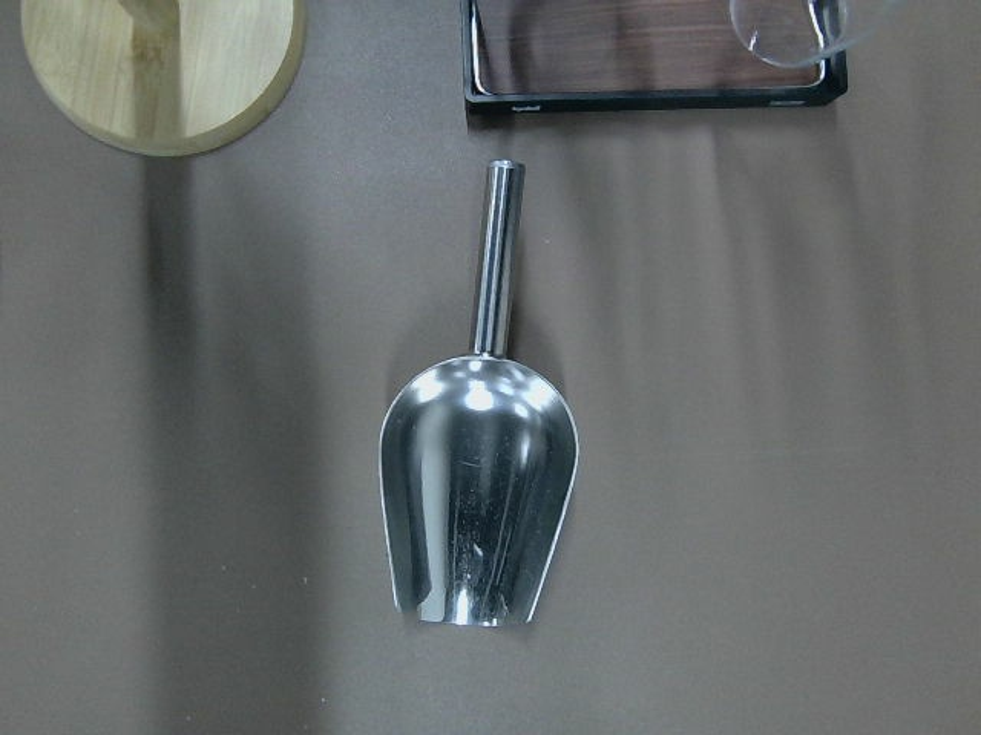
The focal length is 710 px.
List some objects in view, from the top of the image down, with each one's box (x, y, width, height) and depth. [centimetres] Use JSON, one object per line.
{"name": "round wooden stand", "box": [21, 0, 284, 156], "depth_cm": 37.5}
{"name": "black tray", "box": [461, 0, 387, 113], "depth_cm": 39.2}
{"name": "metal scoop", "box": [380, 161, 198, 465], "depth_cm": 35.4}

